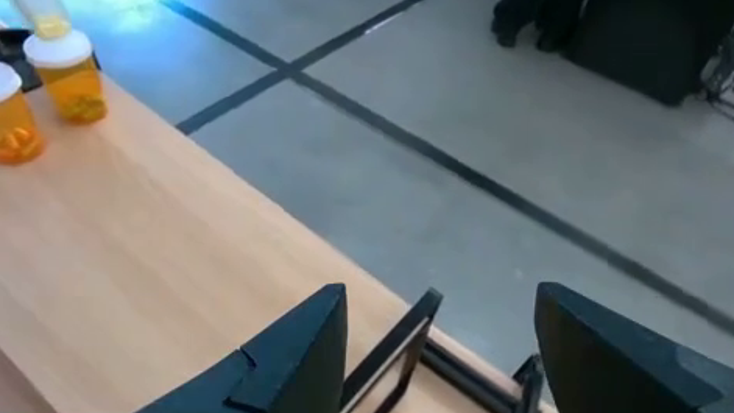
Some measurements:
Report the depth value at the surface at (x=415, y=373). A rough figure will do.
48cm.
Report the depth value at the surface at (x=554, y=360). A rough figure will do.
9cm.
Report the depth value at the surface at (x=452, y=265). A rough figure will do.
159cm.
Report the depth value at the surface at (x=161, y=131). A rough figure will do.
46cm.
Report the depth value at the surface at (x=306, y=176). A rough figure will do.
179cm.
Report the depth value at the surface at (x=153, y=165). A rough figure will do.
43cm.
